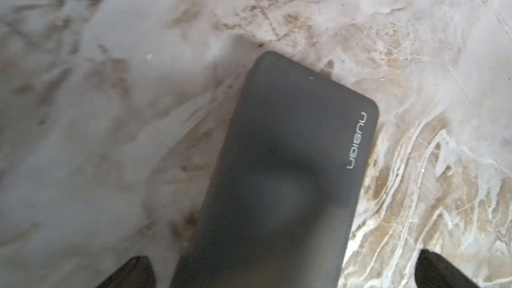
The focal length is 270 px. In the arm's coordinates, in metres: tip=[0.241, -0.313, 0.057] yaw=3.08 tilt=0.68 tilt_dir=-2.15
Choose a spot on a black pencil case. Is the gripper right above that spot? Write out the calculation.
Black pencil case: at (279, 181)
Spot straight below the gripper: (266, 247)
Offset right in the picture ≈ 0.005 m
Offset up in the picture ≈ 0.025 m
Picture right, in the arm's axes = (cos(yaw), sin(yaw)) = (cos(3.08), sin(3.08)) = (-0.998, 0.062)
Picture up, in the arm's axes = (-sin(yaw), cos(yaw)) = (-0.062, -0.998)
Move = offset right × picture right + offset up × picture up = 0.005 × (-0.998, 0.062) + 0.025 × (-0.062, -0.998) = (-0.007, -0.025) m
New position = tip + move = (0.241, -0.313) + (-0.007, -0.025) = (0.234, -0.338) m
Distance to move = √((-0.007)² + (-0.025)²) = 0.026 m
Lined up (within 0.02 m)? 0.026 ≥ 0.02, so no
